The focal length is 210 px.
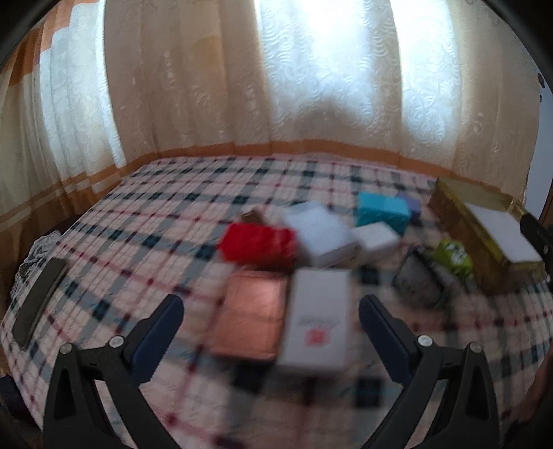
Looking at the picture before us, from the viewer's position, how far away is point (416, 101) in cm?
26.9

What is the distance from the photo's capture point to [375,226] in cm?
20.2

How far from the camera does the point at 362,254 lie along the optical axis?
0.602ft

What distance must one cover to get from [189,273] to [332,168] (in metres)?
0.313

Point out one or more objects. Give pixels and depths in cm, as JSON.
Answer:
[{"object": "white card box", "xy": [316, 323], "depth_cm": 12.3}, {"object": "dark patterned can", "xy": [416, 281], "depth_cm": 13.8}, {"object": "red brick", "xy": [256, 242], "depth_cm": 17.0}, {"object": "teal brick", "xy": [382, 209], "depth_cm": 20.9}, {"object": "small white block", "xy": [374, 238], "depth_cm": 18.8}, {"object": "frosted white box", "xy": [318, 233], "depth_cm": 19.5}]

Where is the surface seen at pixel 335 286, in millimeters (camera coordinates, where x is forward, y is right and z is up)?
(143, 46, -36)

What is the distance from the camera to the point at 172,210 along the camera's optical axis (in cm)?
28.6

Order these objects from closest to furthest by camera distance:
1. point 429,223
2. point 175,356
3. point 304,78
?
point 175,356, point 429,223, point 304,78

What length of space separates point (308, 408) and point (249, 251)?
125 mm

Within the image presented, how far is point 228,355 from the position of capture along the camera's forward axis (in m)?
0.122

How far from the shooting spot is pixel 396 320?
0.075 m

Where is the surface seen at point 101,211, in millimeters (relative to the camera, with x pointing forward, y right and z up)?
(312, -327, 49)

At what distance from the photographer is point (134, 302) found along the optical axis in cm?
16.5

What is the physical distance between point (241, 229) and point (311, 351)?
11.4 centimetres

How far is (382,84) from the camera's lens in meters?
0.267

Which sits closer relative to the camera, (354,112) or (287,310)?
(287,310)

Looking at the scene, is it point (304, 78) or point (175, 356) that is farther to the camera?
point (304, 78)

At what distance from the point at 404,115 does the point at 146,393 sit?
537 millimetres
